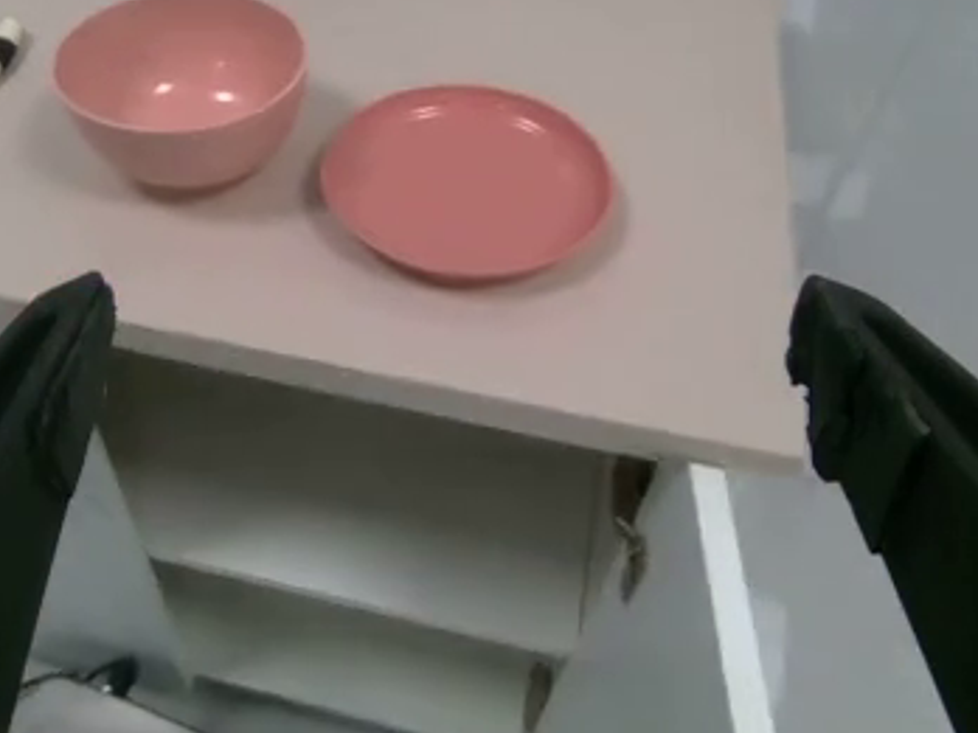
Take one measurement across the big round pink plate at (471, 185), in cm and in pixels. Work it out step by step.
True size ≈ 16.9 cm
Endpoints: (321, 185), (611, 185)
Apparent size = 611 - 321 = 290 px
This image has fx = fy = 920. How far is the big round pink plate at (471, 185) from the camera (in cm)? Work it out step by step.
Distance = focal length * true size / apparent size = 920 * 16.9 / 290 = 53.6 cm
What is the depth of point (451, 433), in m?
0.858
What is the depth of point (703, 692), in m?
0.418
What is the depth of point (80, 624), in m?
0.979
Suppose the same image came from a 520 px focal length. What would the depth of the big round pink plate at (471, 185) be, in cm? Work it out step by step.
Distance = focal length * true size / apparent size = 520 * 16.9 / 290 = 30.3 cm
